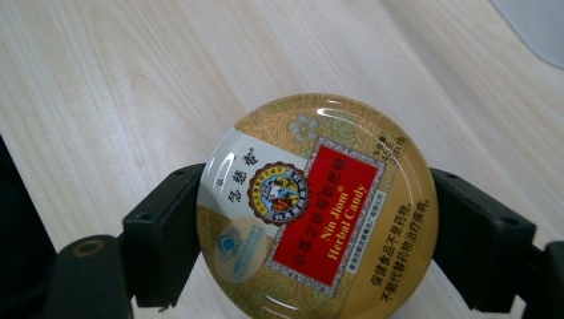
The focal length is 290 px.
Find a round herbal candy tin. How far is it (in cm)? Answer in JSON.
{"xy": [318, 212], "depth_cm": 7.0}
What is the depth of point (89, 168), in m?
0.133
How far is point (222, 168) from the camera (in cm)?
7.3
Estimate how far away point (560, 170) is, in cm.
12.9
